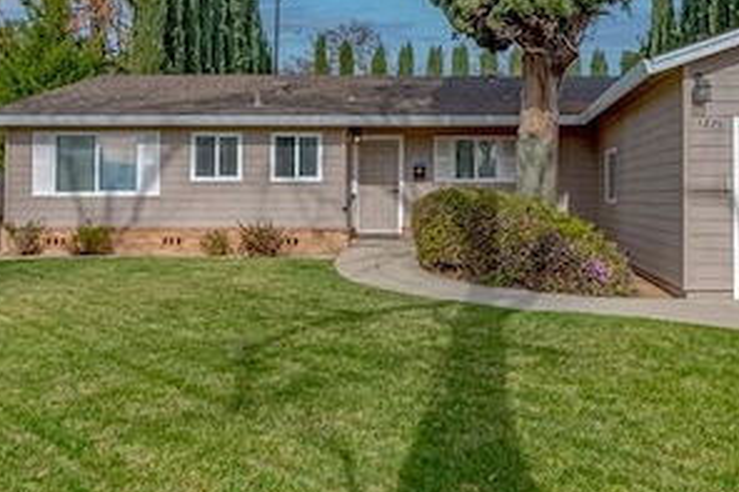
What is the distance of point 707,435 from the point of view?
4130 mm

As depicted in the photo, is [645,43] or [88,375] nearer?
[88,375]

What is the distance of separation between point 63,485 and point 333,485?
3.73ft

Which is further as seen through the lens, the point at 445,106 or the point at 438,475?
the point at 445,106

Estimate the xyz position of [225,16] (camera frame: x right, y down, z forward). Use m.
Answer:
(-4.57, -7.49, 27.50)

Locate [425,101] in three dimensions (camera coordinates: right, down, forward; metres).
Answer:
(1.18, -2.99, 17.06)

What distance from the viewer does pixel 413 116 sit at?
15.7 m

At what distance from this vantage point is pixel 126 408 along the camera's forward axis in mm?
4945

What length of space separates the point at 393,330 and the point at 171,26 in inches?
848

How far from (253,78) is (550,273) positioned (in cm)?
1239

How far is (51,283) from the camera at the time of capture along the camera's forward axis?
10.7m

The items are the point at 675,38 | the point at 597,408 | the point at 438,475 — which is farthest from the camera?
the point at 675,38

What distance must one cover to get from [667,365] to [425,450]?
2253 millimetres

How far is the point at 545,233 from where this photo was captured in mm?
9612

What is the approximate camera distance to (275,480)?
377 cm

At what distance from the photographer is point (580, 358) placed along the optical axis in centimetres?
578

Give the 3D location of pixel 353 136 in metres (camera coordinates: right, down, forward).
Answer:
(-0.28, -2.18, 16.55)

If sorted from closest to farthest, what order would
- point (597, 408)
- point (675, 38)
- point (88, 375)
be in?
point (597, 408)
point (88, 375)
point (675, 38)

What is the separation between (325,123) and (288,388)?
1106cm

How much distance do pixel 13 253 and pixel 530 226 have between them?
10.8 m

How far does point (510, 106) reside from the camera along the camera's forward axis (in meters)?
16.2

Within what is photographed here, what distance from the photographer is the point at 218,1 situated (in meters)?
27.3
